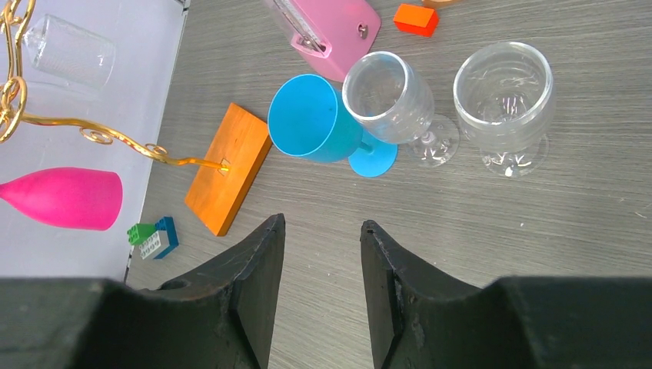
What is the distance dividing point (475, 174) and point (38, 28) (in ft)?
1.74

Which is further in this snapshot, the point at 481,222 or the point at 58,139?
the point at 58,139

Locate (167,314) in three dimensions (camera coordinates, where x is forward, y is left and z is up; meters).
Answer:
(0.046, 0.022, -0.018)

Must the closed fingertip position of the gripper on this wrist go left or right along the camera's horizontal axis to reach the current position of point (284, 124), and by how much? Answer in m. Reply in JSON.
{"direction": "left", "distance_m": 0.043}

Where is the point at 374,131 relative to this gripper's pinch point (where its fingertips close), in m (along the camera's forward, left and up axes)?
(0.141, -0.043, 0.064)

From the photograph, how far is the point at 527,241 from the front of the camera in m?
0.35

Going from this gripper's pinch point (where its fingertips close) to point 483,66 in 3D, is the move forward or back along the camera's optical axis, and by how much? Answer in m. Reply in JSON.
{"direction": "forward", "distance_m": 0.085}

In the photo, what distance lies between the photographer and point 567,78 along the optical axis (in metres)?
0.35

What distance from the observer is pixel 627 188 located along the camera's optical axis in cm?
31.2

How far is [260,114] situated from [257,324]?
0.53 meters

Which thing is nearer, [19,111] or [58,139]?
[19,111]

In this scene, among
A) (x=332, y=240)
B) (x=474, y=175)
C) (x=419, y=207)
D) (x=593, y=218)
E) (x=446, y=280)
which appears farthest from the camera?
(x=332, y=240)

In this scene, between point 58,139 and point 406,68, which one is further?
point 58,139

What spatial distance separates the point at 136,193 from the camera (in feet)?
2.47

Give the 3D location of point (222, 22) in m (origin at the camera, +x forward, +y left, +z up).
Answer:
(0.686, 0.219, 0.339)

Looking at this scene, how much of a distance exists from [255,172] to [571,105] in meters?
0.44

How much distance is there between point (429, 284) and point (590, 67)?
393mm

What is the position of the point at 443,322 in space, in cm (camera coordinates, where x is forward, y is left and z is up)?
(5.0, -1.7, -2.1)

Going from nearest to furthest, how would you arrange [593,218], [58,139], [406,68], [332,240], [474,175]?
[406,68]
[593,218]
[474,175]
[332,240]
[58,139]

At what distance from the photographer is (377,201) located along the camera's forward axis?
44.6 centimetres

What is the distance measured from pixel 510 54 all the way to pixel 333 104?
188mm

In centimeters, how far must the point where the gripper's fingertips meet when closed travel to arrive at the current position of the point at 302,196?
36.4

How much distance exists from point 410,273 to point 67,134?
82.0cm

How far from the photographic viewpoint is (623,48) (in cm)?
33.0

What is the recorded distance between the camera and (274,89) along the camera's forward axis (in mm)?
577

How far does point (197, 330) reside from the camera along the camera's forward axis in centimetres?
5.3

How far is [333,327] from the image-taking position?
1.483 ft
